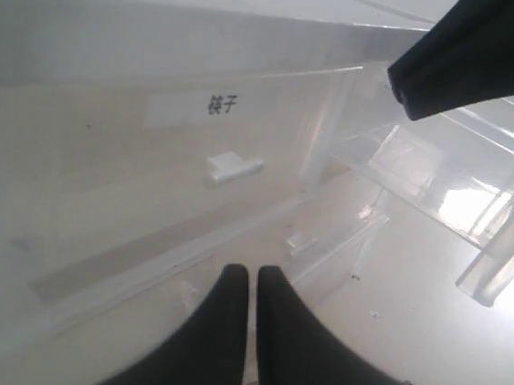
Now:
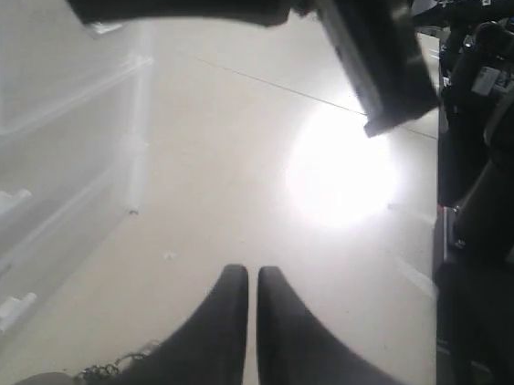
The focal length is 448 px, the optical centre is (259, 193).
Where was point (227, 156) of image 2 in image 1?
[429, 232]
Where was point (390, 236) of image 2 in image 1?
out of view
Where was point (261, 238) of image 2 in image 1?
[461, 320]
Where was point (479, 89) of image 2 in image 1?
out of view
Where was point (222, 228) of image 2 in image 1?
[422, 299]
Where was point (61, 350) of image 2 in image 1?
hidden
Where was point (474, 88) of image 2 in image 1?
out of view
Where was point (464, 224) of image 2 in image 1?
out of view
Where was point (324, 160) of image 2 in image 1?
out of view
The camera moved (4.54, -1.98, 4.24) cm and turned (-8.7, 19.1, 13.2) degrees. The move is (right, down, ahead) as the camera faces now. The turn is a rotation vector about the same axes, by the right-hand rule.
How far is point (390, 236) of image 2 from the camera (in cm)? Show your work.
Same point in image 1: out of view, so can't triangulate
Estimated depth ≈ 43.1 cm
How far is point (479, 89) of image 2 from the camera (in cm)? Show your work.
Same point in image 1: out of view, so can't triangulate
Estimated depth ≈ 87.7 cm
